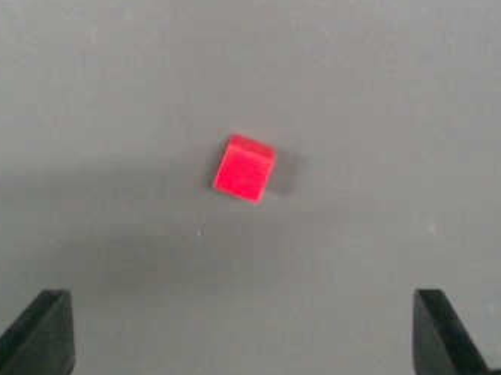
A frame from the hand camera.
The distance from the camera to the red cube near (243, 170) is 432 millimetres.
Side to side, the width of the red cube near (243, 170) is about 37 millimetres.
